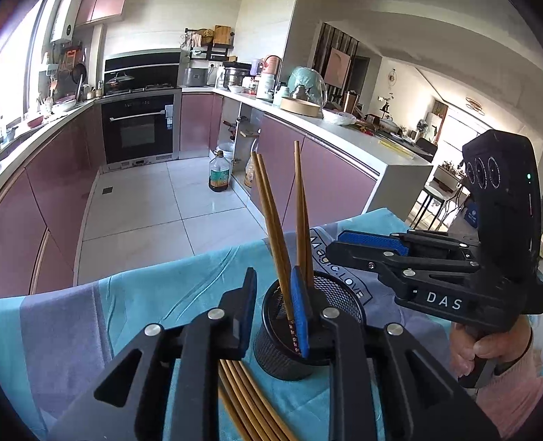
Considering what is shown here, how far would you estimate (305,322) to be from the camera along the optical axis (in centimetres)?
7.6

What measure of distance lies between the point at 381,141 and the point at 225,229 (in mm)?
1071

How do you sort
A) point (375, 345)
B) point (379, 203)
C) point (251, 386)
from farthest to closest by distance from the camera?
point (379, 203) > point (251, 386) > point (375, 345)

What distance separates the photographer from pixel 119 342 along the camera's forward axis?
16.0 cm

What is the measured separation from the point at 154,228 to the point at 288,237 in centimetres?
121.8

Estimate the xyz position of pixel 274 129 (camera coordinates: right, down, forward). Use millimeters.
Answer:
(14, -497, 1081)

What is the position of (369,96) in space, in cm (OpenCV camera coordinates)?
(198.1, -251.4, 344.2)

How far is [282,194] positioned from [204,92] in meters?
1.419

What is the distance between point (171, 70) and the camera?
1.650 meters

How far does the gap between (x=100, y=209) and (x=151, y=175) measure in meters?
0.614

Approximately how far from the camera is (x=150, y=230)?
4.057 feet

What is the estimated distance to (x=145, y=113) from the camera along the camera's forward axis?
1543 mm

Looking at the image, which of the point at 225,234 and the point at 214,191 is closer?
the point at 225,234

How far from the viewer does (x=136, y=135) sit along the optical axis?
1.628 meters

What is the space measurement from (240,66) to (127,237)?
1643mm

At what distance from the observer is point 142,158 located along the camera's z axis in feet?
5.930

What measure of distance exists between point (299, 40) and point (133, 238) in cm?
187.6

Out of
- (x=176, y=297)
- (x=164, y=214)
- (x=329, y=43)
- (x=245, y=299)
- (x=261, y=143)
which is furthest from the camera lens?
(x=329, y=43)

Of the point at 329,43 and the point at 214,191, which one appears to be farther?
the point at 329,43

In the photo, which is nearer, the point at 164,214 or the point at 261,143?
the point at 261,143

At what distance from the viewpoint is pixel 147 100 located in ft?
4.842

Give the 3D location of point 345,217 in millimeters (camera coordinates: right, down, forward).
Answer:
(284, -12, 779)

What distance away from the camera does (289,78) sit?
1337 millimetres
